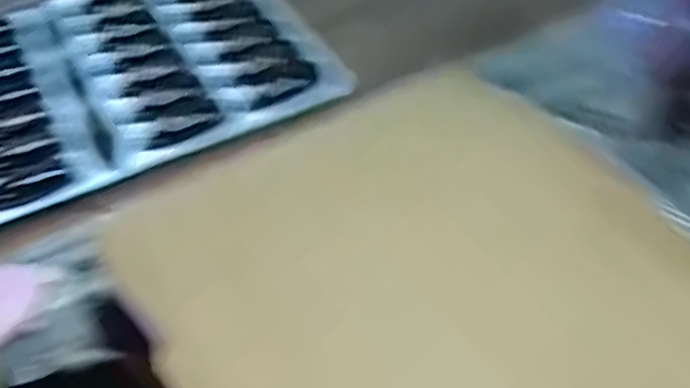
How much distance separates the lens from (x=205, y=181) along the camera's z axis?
0.680m

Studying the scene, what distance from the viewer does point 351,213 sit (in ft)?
2.308

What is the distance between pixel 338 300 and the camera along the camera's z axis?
0.722 metres

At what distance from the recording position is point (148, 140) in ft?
2.311

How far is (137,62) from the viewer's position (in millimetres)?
793

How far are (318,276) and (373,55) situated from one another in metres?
0.345

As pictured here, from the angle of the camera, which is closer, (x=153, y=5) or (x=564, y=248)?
(x=564, y=248)

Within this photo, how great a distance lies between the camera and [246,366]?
2.275ft

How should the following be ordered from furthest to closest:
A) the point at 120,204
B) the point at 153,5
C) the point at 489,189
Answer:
the point at 153,5 > the point at 489,189 > the point at 120,204

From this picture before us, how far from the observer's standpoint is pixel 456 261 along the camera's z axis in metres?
0.749

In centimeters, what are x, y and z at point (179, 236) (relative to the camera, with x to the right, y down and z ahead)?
(-15.7, 4.0, 64.6)

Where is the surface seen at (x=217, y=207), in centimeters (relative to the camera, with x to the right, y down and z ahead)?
(-12.3, 1.3, 66.3)

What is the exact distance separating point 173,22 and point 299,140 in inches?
10.51

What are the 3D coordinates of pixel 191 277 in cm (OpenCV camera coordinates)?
(-14.5, 8.0, 64.9)

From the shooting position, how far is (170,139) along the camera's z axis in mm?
707

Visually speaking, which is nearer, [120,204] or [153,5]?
[120,204]

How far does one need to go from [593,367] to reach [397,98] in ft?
1.117

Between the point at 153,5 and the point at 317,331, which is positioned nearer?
the point at 317,331

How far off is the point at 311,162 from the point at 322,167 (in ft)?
0.037

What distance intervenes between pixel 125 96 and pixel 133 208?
16.2 cm

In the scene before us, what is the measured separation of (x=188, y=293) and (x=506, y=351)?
1.118 feet

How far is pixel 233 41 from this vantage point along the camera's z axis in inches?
31.99

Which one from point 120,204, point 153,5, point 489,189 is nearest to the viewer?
point 120,204
